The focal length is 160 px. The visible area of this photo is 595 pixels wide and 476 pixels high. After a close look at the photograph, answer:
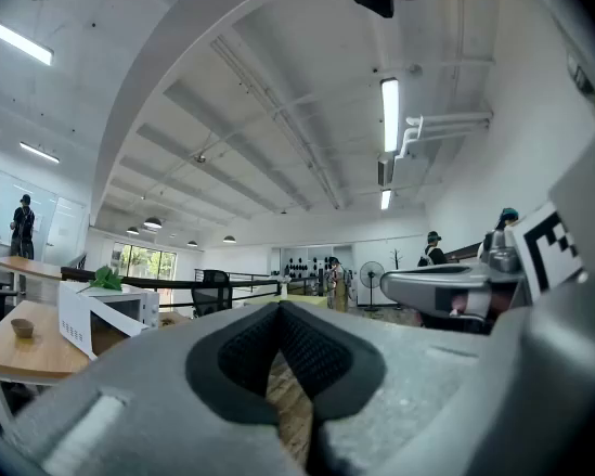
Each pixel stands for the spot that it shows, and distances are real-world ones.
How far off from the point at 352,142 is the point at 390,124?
1.08 meters

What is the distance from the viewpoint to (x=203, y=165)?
3441mm

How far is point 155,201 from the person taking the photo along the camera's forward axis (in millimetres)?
4081

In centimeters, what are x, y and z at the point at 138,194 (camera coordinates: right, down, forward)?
(-487.7, -125.1, 360.2)

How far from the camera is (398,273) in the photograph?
0.15m

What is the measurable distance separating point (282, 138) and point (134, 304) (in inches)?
125.50

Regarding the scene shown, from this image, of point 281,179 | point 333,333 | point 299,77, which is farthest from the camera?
point 281,179

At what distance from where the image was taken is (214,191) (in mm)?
4701

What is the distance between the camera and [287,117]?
6.858 feet

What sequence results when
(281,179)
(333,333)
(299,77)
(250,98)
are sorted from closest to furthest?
(333,333), (299,77), (250,98), (281,179)

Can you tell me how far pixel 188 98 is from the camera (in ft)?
5.58

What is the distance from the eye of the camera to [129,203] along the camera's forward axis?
3877 millimetres

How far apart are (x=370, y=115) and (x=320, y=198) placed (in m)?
3.31

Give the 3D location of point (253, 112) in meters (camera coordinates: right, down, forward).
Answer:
(-0.684, -2.041, 2.164)

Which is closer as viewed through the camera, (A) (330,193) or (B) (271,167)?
(B) (271,167)

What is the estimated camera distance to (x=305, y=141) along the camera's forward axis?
8.534 feet

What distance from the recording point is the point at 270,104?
1.83m

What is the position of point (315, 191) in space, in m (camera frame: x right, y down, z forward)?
(0.569, -1.397, 4.828)

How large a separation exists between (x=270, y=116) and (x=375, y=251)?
460.9cm

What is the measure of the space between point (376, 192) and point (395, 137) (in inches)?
105.78

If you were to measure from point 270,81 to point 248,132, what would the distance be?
1.26m

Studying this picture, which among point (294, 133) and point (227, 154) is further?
point (227, 154)
